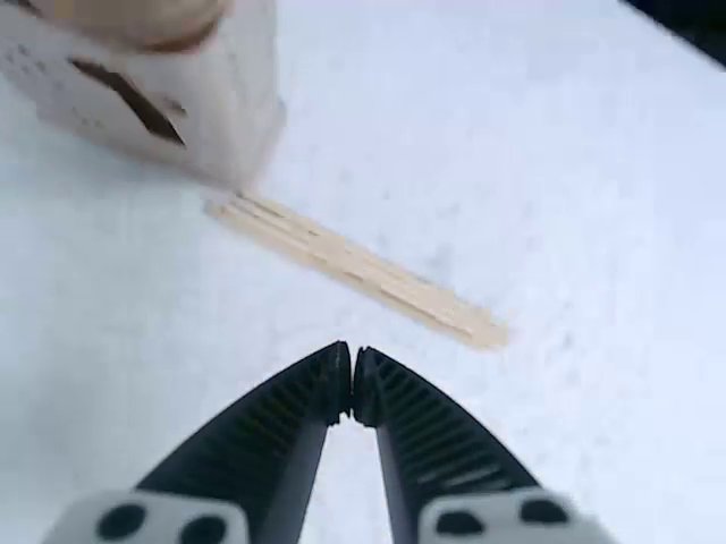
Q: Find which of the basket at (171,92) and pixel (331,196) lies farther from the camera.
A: pixel (331,196)
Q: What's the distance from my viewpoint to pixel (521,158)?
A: 36.2 centimeters
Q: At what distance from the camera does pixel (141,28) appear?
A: 17.5 centimeters
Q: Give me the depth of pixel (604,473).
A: 34.5 centimeters
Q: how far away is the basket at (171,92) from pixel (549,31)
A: 28.8 centimeters
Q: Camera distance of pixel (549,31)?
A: 37.5 centimeters
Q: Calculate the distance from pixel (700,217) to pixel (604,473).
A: 19.5 centimeters
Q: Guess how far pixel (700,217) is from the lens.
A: 37.3 centimeters
